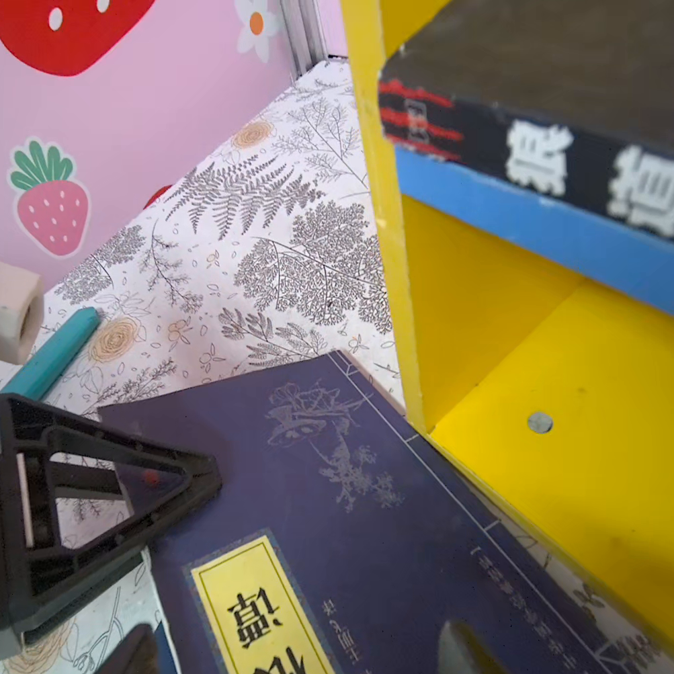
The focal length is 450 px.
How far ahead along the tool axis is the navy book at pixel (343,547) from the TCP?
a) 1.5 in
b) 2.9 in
b
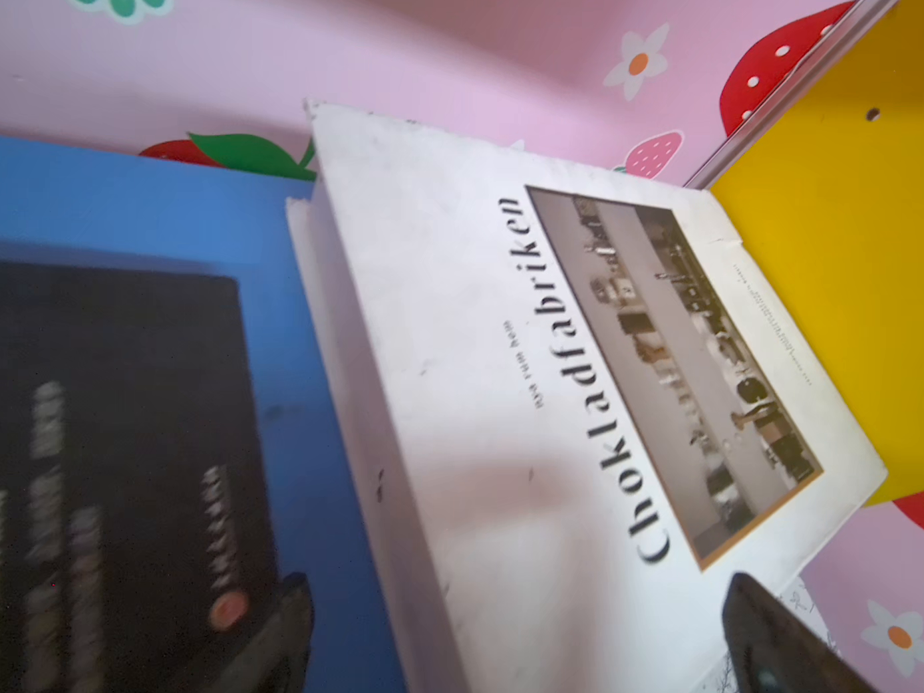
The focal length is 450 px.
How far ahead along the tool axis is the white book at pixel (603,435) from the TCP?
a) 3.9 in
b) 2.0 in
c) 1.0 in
b
